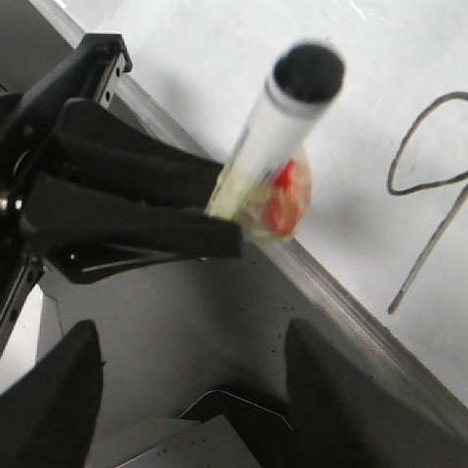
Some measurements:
(1) quick one: wrist camera frame, up or down for the fingers to point at the whiteboard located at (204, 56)
Reply in plain English.
Solution: In the gripper's camera frame, the direction toward the whiteboard is up.
(2) If the gripper moves 9 cm in the direction it points, is it still short of the whiteboard, or not? Answer yes or no.
Solution: yes
(3) Tell me the sideways offset of the whiteboard relative to the end effector. Reply in plain English.
Solution: For the fingers to line up with the whiteboard, the hand should shift 0.9 cm right.
